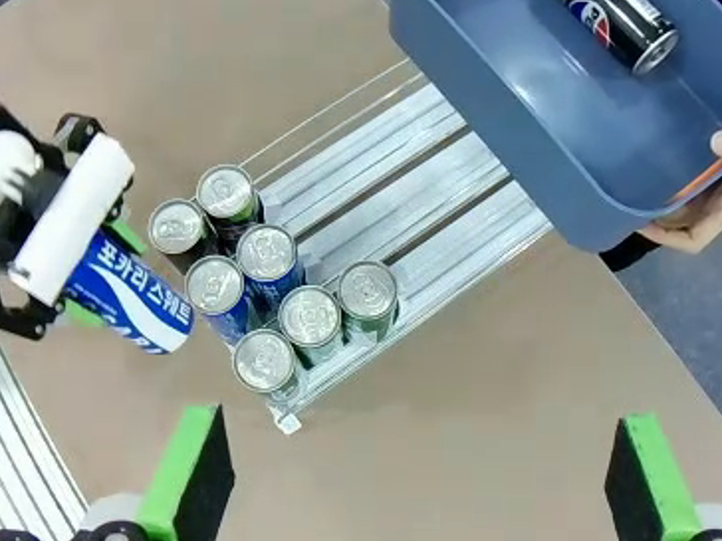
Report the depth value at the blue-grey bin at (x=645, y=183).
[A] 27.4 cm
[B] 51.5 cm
B
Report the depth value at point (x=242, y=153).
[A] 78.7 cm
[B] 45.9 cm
A
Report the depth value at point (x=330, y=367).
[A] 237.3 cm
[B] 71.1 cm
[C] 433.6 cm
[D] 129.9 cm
B
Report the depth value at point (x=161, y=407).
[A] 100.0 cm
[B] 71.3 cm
B
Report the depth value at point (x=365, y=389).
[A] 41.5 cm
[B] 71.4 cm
B
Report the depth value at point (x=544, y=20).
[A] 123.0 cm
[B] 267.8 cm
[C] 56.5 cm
C
